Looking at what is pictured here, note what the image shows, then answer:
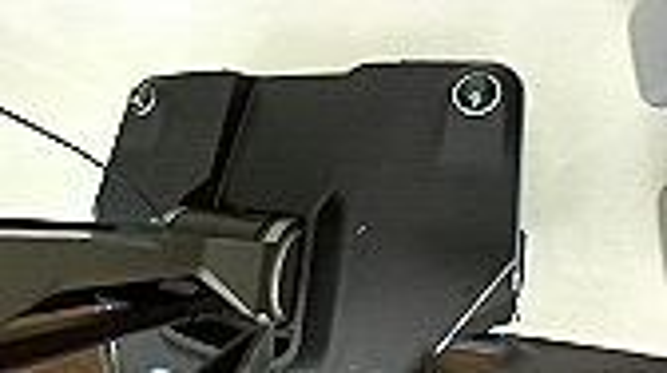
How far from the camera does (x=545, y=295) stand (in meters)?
0.616

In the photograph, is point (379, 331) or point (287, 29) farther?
point (287, 29)

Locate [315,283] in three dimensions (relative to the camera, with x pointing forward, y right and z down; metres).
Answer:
(0.433, -0.021, 0.119)

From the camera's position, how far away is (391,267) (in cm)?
41.9

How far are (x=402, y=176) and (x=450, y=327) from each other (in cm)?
17.8

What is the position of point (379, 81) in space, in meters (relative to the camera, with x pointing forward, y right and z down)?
(0.482, 0.062, -0.141)

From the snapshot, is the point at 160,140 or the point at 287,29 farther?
the point at 287,29

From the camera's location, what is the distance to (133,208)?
1.897 feet

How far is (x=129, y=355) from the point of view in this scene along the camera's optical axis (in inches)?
20.76

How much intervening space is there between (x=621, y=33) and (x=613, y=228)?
13.85 inches

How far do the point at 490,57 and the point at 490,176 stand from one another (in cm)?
41.0

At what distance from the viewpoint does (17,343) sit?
20.6cm

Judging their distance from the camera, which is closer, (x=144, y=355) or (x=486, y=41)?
(x=144, y=355)

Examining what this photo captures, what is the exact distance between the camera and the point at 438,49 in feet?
2.477

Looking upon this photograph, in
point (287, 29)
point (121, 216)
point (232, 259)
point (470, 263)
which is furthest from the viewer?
point (287, 29)

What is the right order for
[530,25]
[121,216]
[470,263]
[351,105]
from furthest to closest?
[530,25], [121,216], [351,105], [470,263]

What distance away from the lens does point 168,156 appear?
1.898ft

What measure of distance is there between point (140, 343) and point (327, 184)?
35.8cm

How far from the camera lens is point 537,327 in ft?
2.008

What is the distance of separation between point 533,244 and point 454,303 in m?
0.330

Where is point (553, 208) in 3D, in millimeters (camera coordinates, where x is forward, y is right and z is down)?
(633, 391, 40)

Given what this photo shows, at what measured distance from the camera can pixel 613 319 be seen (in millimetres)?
580

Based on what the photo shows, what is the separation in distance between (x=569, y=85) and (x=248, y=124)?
0.584m
